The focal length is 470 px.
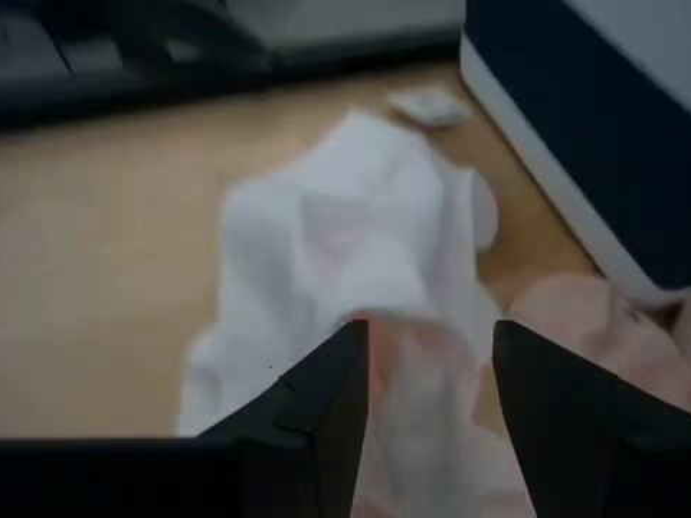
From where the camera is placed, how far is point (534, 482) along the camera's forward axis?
0.265ft

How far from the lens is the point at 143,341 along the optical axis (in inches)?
7.40

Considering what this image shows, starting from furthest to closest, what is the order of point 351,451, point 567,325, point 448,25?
point 448,25
point 567,325
point 351,451

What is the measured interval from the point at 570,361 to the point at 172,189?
0.692 ft

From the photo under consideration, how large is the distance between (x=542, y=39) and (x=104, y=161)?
226 mm

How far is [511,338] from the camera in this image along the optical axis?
0.302 ft

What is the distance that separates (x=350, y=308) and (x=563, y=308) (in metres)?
0.114

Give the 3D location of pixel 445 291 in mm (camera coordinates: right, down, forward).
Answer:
(37, 12, 169)

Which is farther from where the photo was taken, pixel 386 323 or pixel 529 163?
pixel 529 163

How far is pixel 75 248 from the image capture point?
0.707 feet

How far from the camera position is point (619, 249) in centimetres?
19.3

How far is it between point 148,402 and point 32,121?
0.592 ft

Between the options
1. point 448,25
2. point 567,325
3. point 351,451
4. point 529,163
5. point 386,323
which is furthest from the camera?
point 448,25

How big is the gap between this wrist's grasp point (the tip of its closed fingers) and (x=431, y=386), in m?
0.029

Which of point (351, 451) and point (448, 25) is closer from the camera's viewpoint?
point (351, 451)

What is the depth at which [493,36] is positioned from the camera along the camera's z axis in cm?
25.7

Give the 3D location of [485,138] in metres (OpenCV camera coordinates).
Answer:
(0.086, -0.073, 0.277)

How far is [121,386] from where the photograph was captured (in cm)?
17.6

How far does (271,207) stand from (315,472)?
0.366ft

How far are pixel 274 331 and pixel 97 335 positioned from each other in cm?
8.0

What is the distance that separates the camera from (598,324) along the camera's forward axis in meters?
0.186

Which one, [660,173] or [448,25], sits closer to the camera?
[660,173]

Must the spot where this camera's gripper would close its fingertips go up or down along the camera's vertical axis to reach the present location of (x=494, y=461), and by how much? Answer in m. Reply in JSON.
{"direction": "down", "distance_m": 0.048}

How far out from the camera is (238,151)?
261 mm

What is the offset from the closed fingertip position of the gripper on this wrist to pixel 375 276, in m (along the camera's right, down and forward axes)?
(-0.012, -0.015, 0.032)

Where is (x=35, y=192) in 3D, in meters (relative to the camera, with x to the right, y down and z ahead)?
(-0.146, -0.032, 0.235)

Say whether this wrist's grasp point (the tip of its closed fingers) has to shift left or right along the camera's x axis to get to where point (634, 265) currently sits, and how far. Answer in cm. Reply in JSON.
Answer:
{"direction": "right", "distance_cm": 10.1}
